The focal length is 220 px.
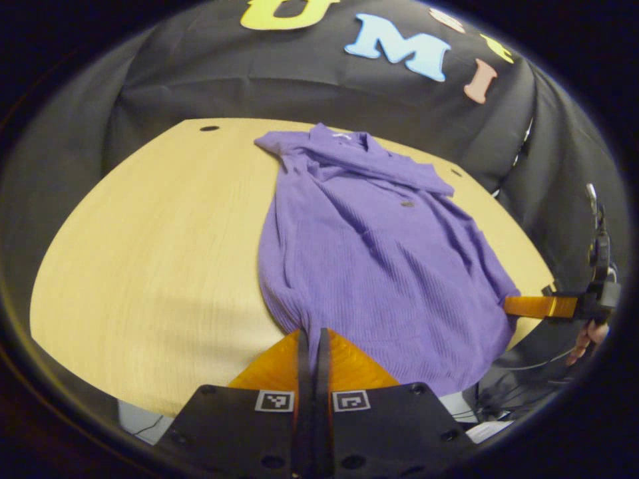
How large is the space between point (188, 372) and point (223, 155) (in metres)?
0.442

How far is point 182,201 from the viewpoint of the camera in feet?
0.850

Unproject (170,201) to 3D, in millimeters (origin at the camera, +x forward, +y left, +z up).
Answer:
(254, 220, 65)

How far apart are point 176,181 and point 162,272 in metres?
0.208

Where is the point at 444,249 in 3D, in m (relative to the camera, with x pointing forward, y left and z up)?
(0.288, -0.192, -0.016)

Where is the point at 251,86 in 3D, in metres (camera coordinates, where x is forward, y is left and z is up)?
(0.558, 0.241, 0.640)

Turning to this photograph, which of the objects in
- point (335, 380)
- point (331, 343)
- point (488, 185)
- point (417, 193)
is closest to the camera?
point (335, 380)

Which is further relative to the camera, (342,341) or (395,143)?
(395,143)

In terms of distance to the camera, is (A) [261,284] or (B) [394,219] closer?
(A) [261,284]

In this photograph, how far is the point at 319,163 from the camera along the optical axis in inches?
14.67

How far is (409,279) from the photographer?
223 millimetres

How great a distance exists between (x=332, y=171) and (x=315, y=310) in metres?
0.283

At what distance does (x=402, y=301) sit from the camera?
0.204 m

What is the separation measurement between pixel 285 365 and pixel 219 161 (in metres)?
0.415

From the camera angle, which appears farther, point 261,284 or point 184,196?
point 184,196

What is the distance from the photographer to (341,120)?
0.697 m

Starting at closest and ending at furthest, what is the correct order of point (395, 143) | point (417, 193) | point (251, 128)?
point (417, 193) < point (251, 128) < point (395, 143)

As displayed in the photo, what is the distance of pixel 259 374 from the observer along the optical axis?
0.086m

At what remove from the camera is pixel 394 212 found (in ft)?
1.087

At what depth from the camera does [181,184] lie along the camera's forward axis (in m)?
0.289

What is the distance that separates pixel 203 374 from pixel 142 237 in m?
0.196

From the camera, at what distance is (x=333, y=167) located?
373 millimetres

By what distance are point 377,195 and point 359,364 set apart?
0.323m
